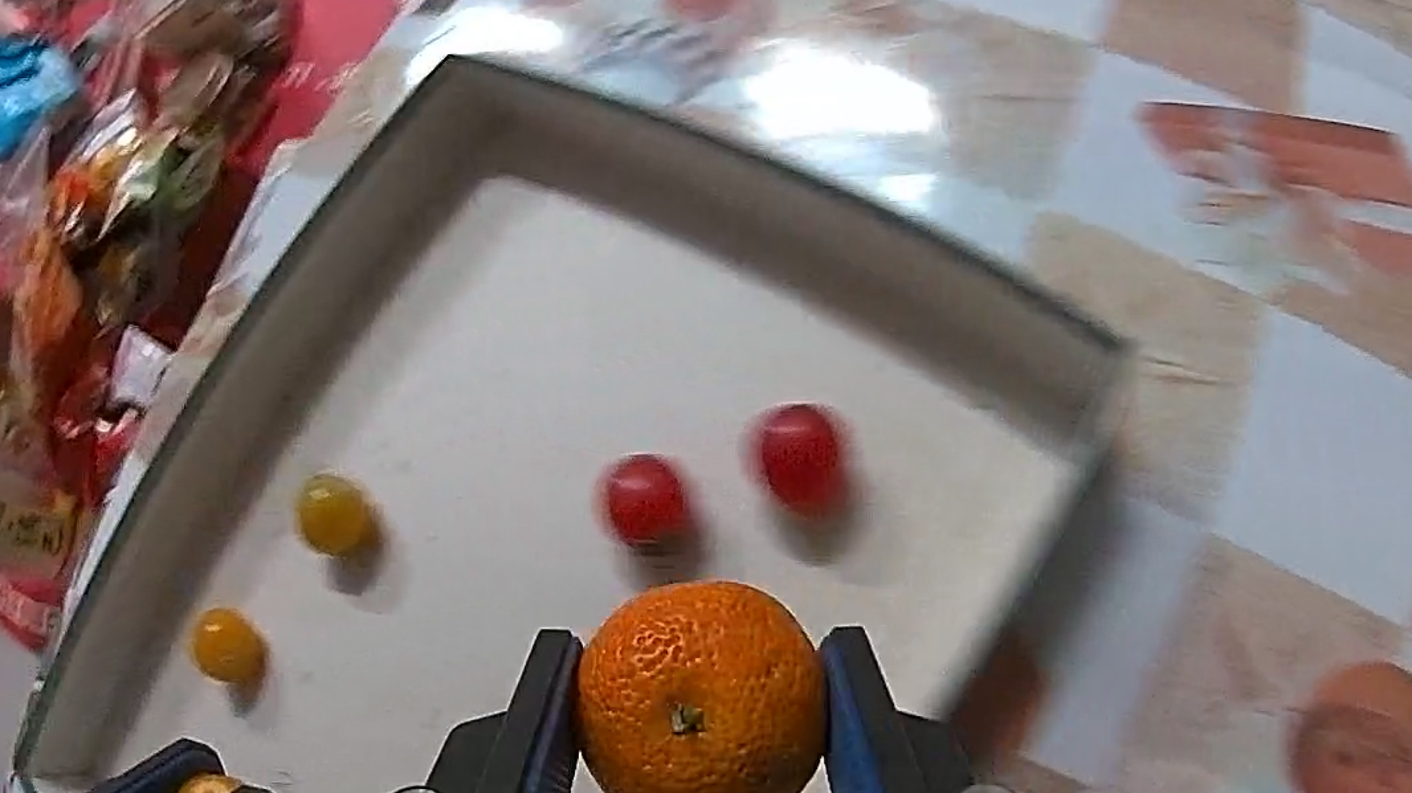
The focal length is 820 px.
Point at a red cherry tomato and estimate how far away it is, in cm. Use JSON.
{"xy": [647, 505], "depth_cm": 17.5}
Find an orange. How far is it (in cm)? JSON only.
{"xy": [698, 683], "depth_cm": 10.3}
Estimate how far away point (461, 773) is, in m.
0.09
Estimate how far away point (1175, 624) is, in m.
0.16
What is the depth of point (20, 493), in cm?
47.1
